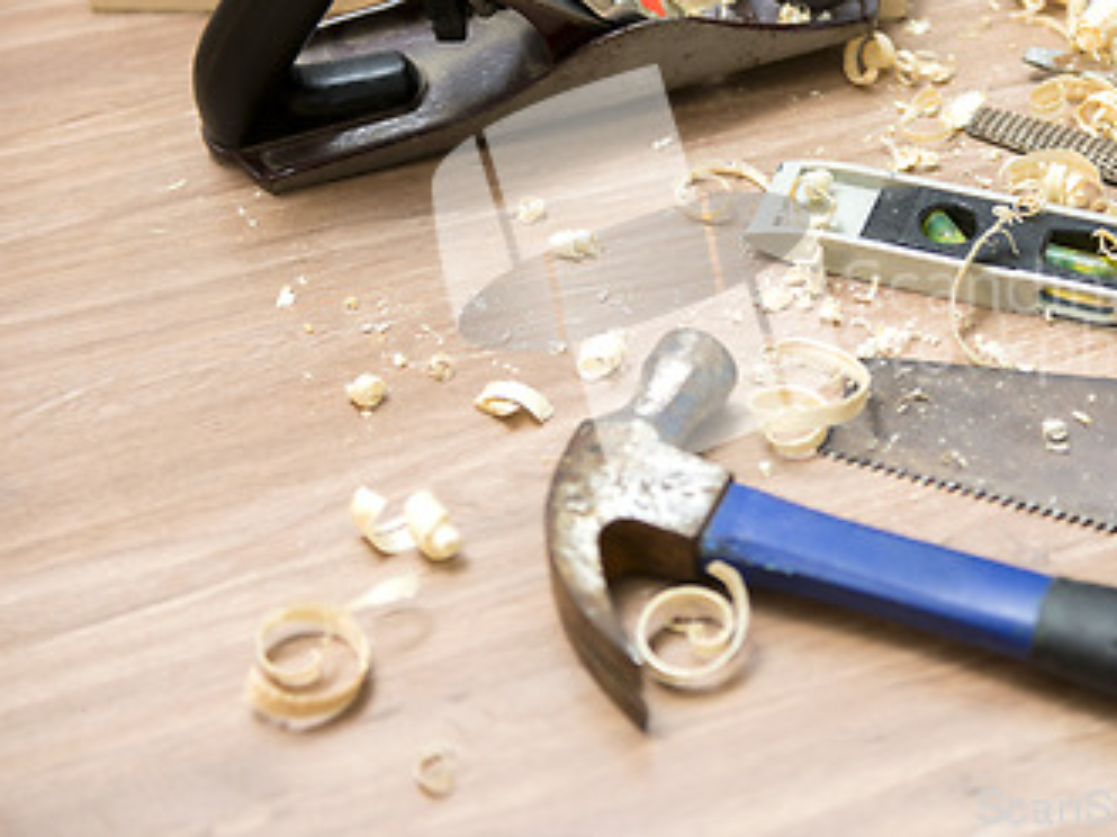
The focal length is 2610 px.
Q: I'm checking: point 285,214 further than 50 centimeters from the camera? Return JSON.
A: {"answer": true}
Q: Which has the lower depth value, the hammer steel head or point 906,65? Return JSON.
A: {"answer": "hammer steel head"}
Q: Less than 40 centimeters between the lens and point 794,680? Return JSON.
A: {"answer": false}
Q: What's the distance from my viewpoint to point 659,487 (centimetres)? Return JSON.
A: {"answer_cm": 73.8}
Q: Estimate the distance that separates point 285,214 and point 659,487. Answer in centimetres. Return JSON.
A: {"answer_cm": 19.3}
